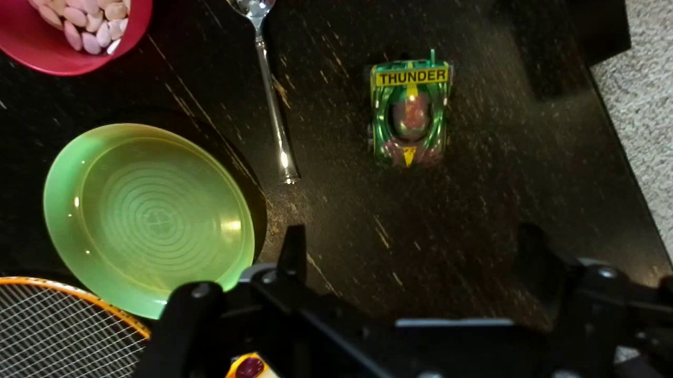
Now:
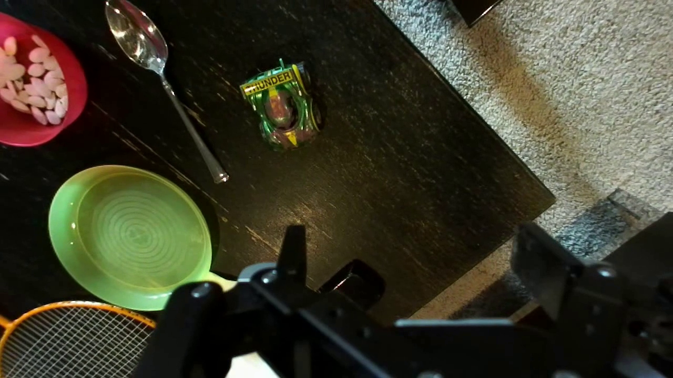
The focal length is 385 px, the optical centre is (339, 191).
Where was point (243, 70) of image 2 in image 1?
[365, 51]
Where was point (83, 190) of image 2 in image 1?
[103, 148]
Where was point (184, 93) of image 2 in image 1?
[276, 59]
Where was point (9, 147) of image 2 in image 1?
[18, 67]
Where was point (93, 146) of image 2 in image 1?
[134, 96]
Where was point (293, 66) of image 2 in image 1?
[445, 64]
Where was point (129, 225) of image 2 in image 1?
[150, 206]
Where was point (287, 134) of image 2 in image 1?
[405, 149]
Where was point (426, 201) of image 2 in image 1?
hidden
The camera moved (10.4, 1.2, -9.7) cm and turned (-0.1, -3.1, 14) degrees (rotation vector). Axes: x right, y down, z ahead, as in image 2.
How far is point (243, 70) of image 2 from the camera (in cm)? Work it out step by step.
Match in image 1: (365, 51)
Lens distortion: small
Corrected for the turn = (365, 51) rotated by (0.1, 3.1, -14) degrees = (351, 45)
Parallax in x = 351 - 243 = 108 px
Pixels from centre = 351 - 339 = 12 px
Depth = (focal length * move right - pixels from centre * move ahead) / parallax = (385 * 10.4 - 12 * (-9.7)) / 108 = (4004 - (-116.4)) / 108 = 4120.4 / 108 = 38.2 cm
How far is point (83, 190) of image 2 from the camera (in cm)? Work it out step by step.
Match in image 1: (103, 148)
Lens distortion: small
Corrected for the turn = (103, 148) rotated by (0.1, 3.1, -14) degrees = (127, 203)
Parallax in x = 127 - 83 = 44 px
Pixels from centre = 127 - 339 = -212 px
Depth = (focal length * move right - pixels from centre * move ahead) / parallax = (385 * 10.4 - (-212) * (-9.7)) / 44 = (4004 - 2056.4) / 44 = 1947.6 / 44 = 44.3 cm
